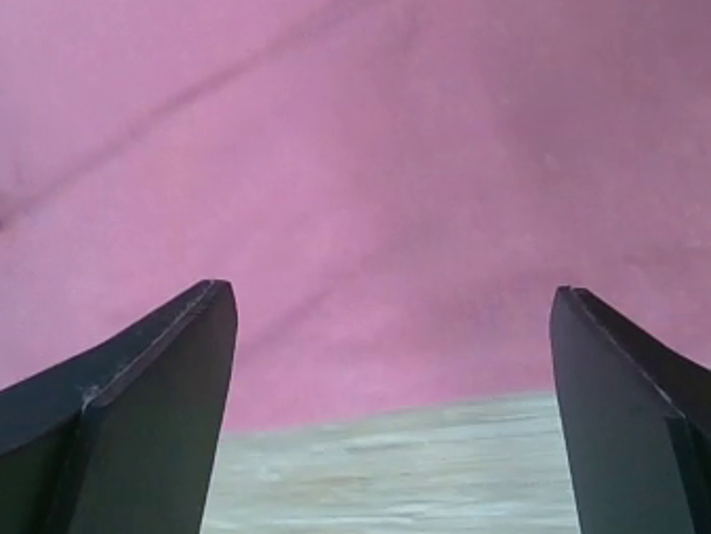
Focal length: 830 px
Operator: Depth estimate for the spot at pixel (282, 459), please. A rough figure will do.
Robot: 34 centimetres
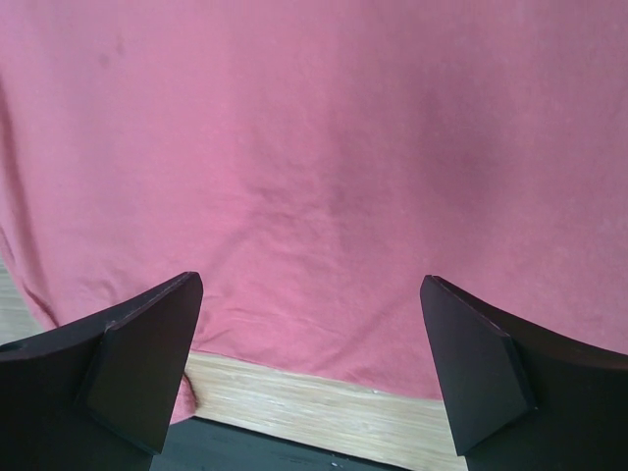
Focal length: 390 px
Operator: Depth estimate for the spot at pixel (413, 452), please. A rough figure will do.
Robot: 27 centimetres
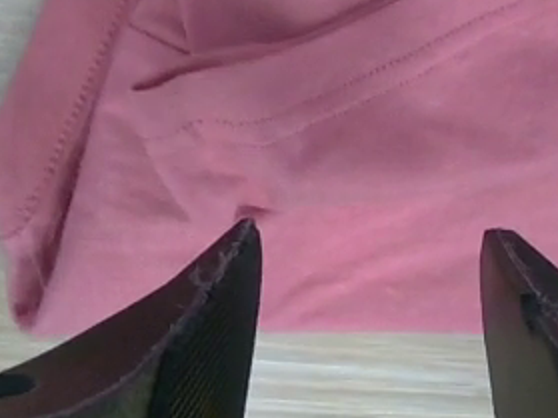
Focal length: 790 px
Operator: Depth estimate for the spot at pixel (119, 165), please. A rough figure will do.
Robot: 23 centimetres
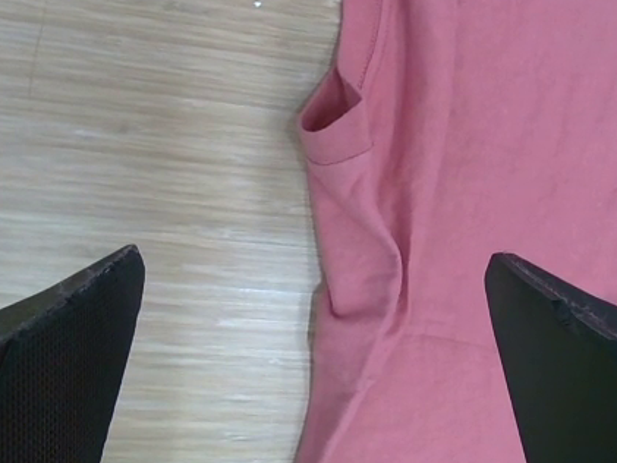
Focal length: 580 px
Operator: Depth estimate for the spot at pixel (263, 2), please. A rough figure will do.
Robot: 31 centimetres
